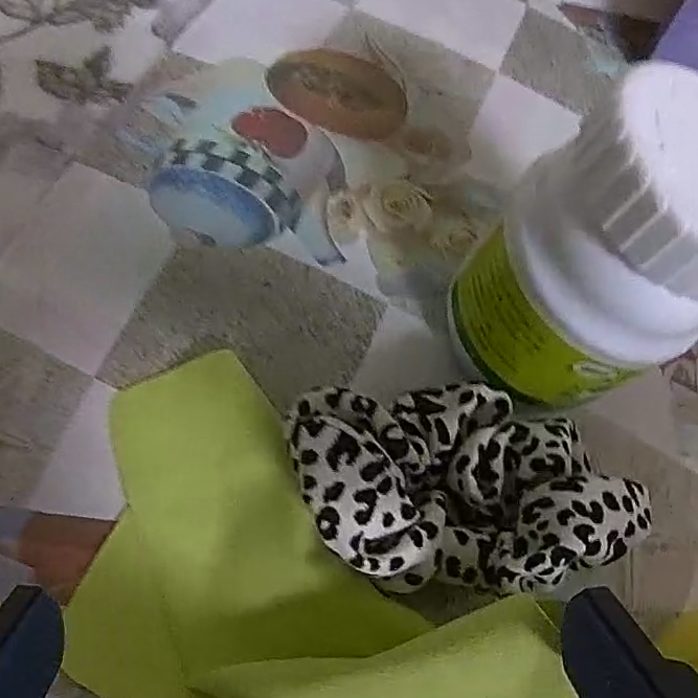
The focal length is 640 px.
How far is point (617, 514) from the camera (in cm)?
13.6
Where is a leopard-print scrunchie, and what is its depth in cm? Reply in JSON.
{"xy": [458, 498], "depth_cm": 16.0}
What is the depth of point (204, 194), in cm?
19.6
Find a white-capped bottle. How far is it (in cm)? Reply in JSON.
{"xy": [615, 242], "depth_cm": 10.8}
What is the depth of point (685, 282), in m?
0.104
